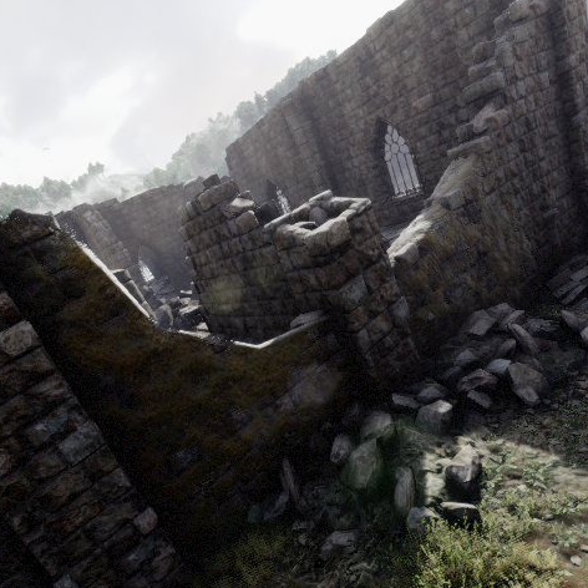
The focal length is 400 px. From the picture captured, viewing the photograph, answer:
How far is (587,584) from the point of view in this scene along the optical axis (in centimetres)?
392

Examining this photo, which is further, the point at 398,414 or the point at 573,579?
the point at 398,414

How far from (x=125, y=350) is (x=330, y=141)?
16140 millimetres

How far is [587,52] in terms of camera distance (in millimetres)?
12144

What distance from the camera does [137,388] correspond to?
5.20m

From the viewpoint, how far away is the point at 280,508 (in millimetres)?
5968

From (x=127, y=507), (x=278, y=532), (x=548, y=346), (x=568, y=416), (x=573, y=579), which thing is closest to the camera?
(x=573, y=579)

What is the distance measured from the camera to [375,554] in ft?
15.8

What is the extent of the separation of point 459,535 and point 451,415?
2.37 m

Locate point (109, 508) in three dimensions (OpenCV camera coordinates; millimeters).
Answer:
(-2364, 2746, 4654)

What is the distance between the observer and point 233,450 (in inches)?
234

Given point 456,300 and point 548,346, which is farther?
point 456,300

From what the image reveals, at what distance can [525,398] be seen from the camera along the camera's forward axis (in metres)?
6.85

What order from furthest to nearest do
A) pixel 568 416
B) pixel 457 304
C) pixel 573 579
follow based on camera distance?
pixel 457 304
pixel 568 416
pixel 573 579

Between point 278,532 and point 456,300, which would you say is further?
point 456,300

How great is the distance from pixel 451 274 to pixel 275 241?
413 centimetres

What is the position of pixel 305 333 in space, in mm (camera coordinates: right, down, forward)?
(181, 696, 6805)

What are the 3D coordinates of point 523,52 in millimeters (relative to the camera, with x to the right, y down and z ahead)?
(5569, -5823, 10985)

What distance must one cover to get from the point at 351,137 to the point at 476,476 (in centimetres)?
1542

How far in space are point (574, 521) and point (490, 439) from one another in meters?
1.68

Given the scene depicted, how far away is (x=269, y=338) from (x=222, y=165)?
77372 millimetres

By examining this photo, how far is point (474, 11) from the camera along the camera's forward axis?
1294 centimetres

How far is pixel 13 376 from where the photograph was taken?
4184 millimetres
